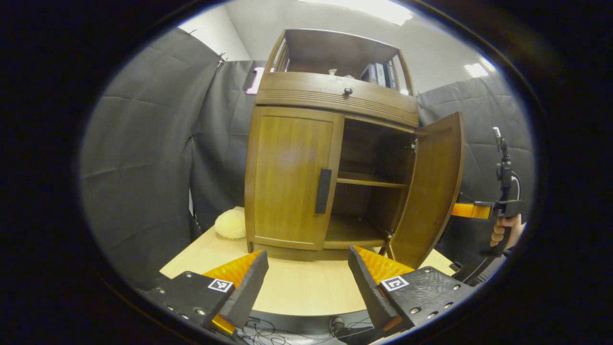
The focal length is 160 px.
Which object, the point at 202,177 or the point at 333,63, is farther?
the point at 202,177

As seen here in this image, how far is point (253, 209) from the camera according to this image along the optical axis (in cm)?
49.4

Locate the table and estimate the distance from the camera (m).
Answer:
(297,287), 0.431 m

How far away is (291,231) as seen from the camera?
0.51 meters

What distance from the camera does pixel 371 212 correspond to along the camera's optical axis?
2.585 ft

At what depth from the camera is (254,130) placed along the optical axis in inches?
17.41

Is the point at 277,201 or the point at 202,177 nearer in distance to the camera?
the point at 277,201

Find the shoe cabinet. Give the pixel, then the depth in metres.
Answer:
(330, 158), 0.457 metres

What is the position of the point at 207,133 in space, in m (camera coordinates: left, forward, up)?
(0.743, 0.949, 0.340)

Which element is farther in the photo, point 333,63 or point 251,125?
point 333,63

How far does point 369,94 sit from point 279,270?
83.5 cm

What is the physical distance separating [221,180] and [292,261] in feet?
2.65

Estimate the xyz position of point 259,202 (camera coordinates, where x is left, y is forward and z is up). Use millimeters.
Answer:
(153, 488, -109)

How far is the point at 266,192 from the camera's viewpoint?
18.93 inches

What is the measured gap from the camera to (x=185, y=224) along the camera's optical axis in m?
0.84

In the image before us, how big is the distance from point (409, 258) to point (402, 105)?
61.3 centimetres

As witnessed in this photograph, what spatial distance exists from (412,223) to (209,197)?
4.178 ft

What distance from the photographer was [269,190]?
48.0 centimetres

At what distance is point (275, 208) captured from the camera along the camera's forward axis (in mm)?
492
